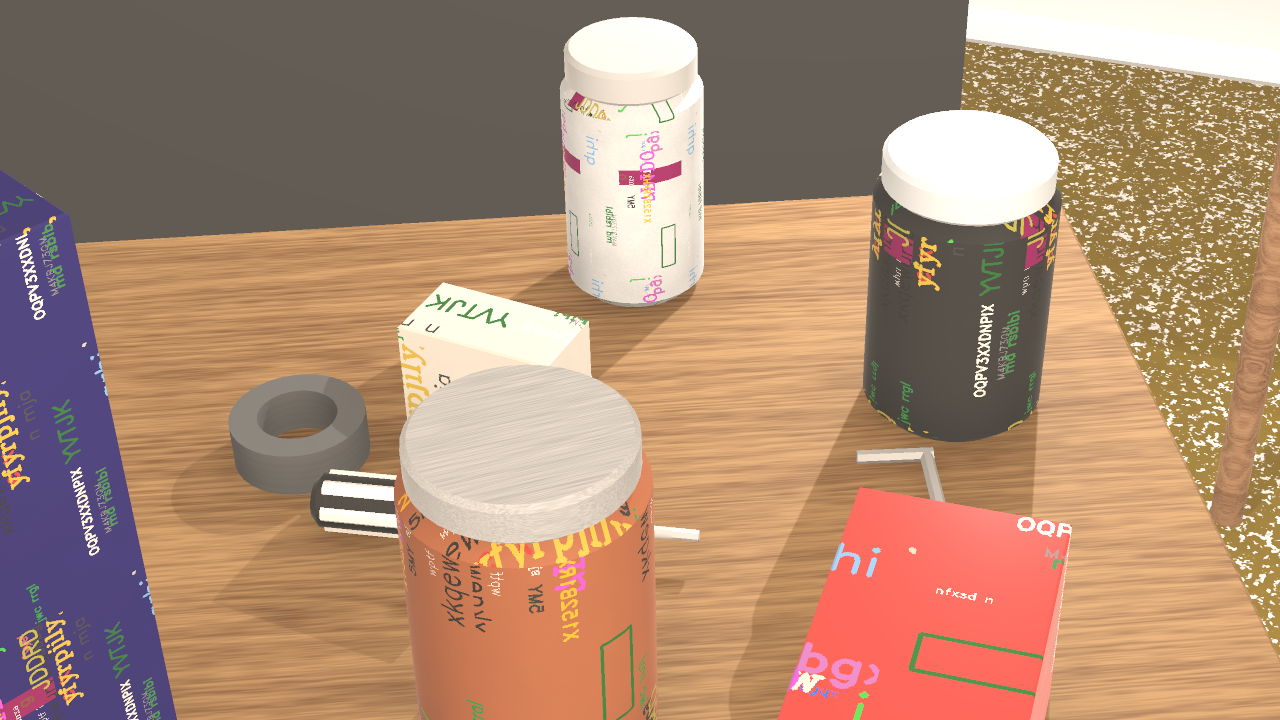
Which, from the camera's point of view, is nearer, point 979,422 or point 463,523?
point 463,523

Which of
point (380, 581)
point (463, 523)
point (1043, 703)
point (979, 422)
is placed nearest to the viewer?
point (463, 523)

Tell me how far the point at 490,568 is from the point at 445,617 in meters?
0.031

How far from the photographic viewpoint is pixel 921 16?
3.888 feet

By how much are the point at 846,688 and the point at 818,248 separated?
373 mm

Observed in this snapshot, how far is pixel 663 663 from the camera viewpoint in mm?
721

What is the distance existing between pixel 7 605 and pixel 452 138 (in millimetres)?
649

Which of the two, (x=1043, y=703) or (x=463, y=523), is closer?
(x=463, y=523)

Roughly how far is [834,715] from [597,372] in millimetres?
300

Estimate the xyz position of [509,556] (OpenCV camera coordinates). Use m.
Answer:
(-0.039, 0.058, 0.604)

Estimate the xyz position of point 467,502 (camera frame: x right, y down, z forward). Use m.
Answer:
(-0.051, 0.042, 0.598)

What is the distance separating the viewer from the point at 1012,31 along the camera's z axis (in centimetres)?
160.1

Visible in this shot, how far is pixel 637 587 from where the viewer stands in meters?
0.635

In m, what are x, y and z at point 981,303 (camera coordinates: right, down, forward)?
(0.130, -0.021, 0.775)

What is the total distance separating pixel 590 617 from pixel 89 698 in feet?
0.519

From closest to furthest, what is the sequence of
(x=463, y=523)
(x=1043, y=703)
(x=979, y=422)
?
(x=463, y=523)
(x=1043, y=703)
(x=979, y=422)

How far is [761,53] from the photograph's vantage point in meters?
1.191

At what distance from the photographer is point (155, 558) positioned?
2.535ft

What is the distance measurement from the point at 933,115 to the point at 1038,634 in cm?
25.6

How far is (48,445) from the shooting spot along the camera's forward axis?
0.581 m

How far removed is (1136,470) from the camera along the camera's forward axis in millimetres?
804

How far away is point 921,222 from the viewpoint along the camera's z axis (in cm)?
76.6

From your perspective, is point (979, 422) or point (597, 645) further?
point (979, 422)
